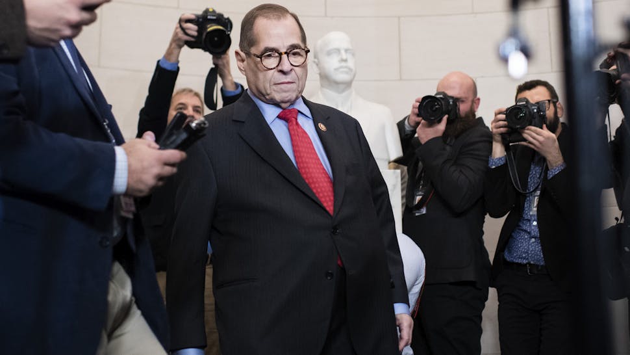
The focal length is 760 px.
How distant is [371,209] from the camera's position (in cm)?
250

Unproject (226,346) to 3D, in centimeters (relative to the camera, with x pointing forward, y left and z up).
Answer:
(227, 26, -51)

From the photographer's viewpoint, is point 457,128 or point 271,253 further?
point 457,128

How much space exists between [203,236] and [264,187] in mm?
240

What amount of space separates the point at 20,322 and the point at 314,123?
1319 mm

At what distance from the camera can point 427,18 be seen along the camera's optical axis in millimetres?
6488

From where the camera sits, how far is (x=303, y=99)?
268cm

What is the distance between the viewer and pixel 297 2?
6422 mm

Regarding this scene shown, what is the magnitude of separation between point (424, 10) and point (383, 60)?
1.83 feet

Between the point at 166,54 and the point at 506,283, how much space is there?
203cm

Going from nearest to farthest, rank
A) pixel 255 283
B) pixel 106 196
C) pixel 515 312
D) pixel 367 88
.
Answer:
pixel 106 196
pixel 255 283
pixel 515 312
pixel 367 88

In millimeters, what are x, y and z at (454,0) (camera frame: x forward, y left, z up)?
(6492, -1193, 1510)

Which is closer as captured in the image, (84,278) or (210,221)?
(84,278)

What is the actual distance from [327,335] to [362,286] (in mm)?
192

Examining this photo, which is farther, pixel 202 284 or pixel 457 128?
pixel 457 128

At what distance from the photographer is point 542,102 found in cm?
382

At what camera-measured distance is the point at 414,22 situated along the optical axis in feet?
21.3

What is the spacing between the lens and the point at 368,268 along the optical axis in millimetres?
2363

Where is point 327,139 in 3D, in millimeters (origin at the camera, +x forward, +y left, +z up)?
(2521, -42, 126)

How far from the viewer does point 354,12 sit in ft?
21.3

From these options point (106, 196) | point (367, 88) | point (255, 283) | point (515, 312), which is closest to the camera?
point (106, 196)

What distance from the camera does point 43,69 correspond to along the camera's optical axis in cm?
165

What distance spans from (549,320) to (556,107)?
1147mm
